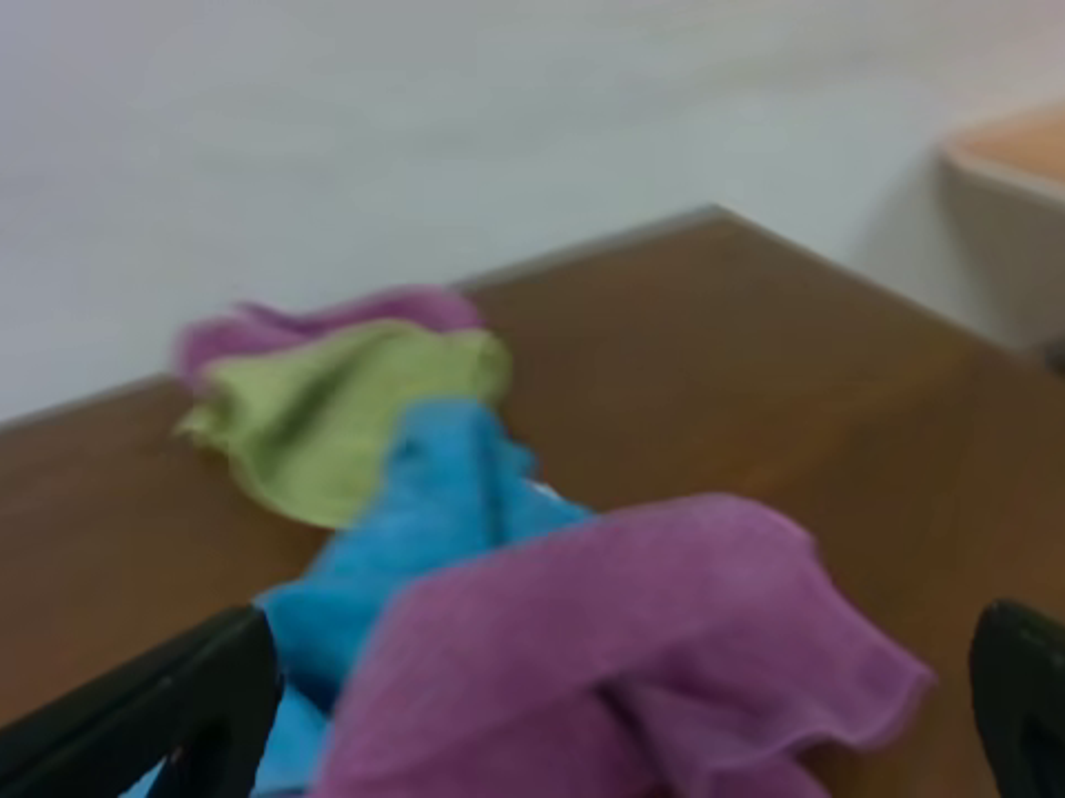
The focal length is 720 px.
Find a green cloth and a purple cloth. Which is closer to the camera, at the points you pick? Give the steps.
Green cloth: pixel (300, 408), depth ≈ 39.5 cm
Purple cloth: pixel (626, 657), depth ≈ 28.9 cm
Comparison: 28.9 < 39.5
Answer: purple cloth
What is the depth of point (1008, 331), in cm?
117.7
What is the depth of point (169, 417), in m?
0.50
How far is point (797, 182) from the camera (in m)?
0.79
